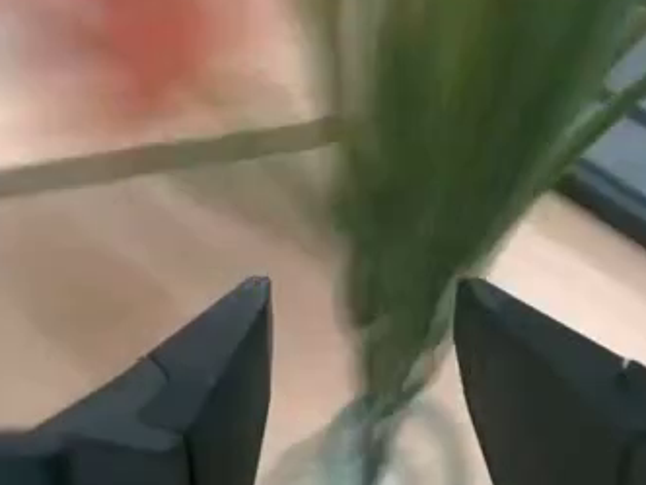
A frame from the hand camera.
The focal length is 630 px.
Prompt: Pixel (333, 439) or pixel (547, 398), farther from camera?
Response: I think pixel (333, 439).

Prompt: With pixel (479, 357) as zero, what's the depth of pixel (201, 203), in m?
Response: Around 0.232 meters deeper.

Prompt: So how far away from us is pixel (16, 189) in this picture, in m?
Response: Close to 0.153 meters.

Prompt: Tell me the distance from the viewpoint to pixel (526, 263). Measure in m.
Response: 0.344 meters or so.

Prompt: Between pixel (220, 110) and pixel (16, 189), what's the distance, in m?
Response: That's roughly 0.056 meters.

